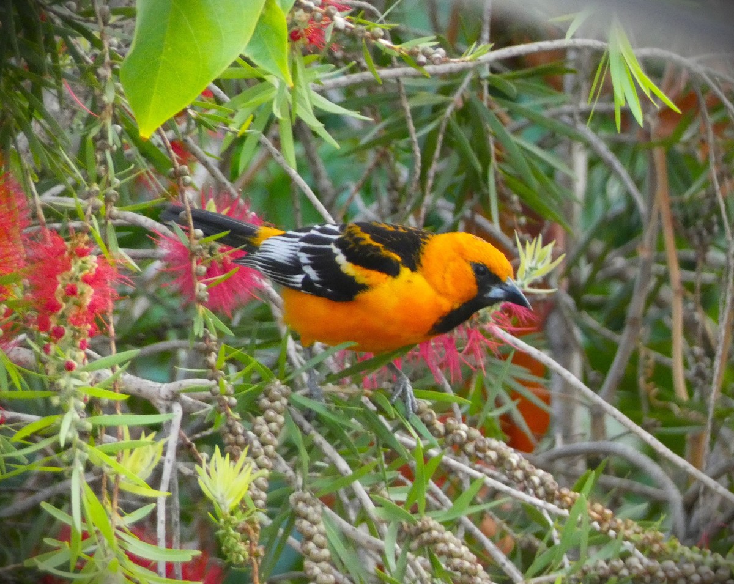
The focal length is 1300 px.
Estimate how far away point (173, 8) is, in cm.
42.3
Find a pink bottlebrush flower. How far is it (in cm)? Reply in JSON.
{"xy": [456, 347], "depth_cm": 71.3}
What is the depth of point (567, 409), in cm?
92.7
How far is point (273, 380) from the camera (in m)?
0.561
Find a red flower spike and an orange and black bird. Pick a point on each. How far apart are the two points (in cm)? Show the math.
Red flower spike: pixel (215, 265), depth ~ 62.6 cm
Orange and black bird: pixel (370, 279), depth ~ 71.0 cm
Offset in the image plane ~ 7.5 cm
Depth offset = 71.0 - 62.6 = 8.4 cm
Total distance = sqrt(offset in the image plane**2 + depth offset**2) = sqrt(7.5**2 + 8.4**2) = 11.3 cm
